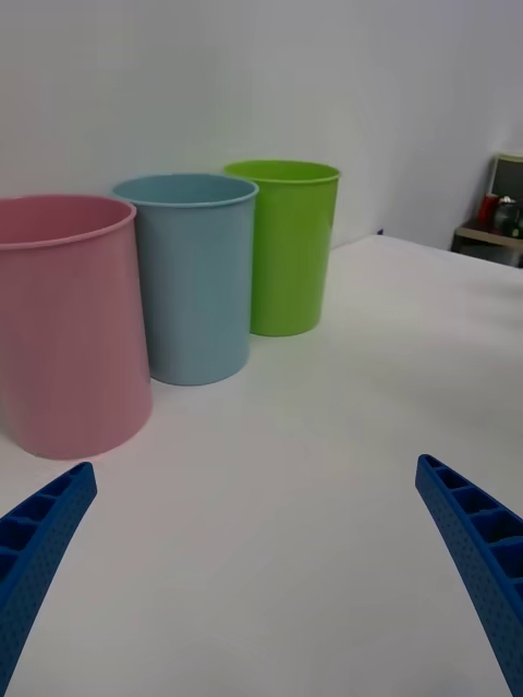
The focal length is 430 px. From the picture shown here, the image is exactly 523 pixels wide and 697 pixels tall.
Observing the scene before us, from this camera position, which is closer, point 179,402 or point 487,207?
point 179,402

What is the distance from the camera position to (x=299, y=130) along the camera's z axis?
0.719m

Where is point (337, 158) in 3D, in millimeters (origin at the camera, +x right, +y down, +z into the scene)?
(151, -376, 833)

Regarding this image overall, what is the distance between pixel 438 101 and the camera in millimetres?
1042

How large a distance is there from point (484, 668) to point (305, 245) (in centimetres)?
46.5

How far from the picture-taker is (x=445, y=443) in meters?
0.452

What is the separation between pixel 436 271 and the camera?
87.5cm

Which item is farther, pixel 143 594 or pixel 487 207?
pixel 487 207

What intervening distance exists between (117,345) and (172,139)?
1.017 ft

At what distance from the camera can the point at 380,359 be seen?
0.594 m

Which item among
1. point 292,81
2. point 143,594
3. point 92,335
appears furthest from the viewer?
point 292,81

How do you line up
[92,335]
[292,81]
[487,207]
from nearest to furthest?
[92,335] → [292,81] → [487,207]

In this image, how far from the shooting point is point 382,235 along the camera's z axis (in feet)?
3.509

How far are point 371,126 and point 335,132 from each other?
0.131m

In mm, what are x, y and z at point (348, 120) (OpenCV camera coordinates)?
(167, -438, 808)

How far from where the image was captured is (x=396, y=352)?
61.1cm

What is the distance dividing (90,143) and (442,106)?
37.96 inches

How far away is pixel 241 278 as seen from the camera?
495mm

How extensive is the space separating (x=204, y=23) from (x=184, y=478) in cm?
53.6

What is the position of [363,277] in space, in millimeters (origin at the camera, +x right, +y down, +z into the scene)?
(204, -146, 846)

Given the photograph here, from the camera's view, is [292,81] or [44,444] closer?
[44,444]

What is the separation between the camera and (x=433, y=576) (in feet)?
1.074

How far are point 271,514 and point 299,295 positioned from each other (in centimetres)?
32.7
